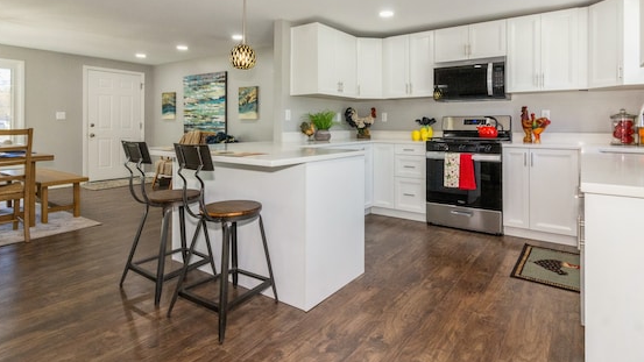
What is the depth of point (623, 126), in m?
3.244
